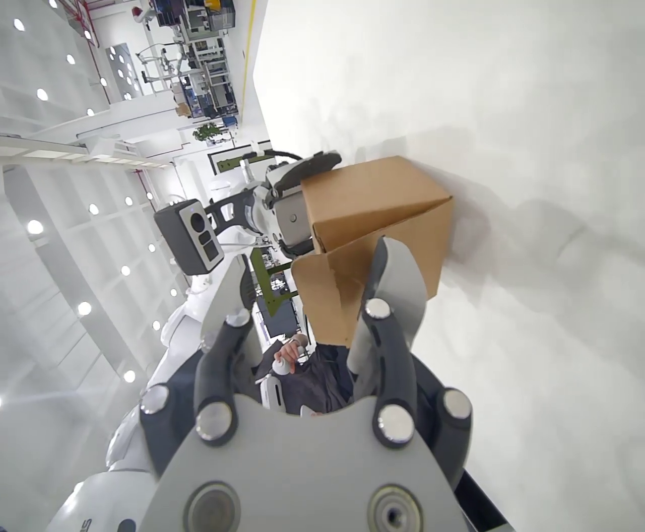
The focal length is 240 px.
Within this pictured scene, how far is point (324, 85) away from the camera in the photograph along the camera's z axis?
0.267 meters

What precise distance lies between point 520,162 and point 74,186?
646.5 centimetres

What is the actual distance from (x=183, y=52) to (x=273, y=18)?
4.860 metres

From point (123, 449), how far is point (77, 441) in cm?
463.8

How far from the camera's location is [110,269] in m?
4.630

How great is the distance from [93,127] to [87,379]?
446.8 cm

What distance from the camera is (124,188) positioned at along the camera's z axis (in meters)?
5.711

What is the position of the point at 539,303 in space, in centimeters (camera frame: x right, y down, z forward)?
(12.5, 3.0, 12.2)

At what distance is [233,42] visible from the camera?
114.35 inches

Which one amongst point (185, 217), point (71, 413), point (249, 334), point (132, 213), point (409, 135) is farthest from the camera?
point (132, 213)

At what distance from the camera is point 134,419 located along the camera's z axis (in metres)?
0.451

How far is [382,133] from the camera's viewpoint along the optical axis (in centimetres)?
20.4

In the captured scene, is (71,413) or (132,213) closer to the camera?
(71,413)

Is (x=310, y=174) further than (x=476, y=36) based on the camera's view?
Yes

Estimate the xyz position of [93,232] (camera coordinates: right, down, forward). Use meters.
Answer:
(-4.338, -0.329, 4.494)

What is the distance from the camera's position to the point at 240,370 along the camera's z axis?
7.2 centimetres

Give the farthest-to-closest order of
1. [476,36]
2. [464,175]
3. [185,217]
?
[185,217] > [464,175] > [476,36]

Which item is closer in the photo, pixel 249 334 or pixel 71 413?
pixel 249 334

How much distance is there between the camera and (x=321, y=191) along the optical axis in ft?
0.542

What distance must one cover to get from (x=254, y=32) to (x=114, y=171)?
5531 mm

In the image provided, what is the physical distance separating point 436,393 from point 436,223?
0.348ft

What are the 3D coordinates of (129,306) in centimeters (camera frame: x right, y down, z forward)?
(-383.5, 118.0, 480.6)

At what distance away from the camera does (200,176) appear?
617.6cm
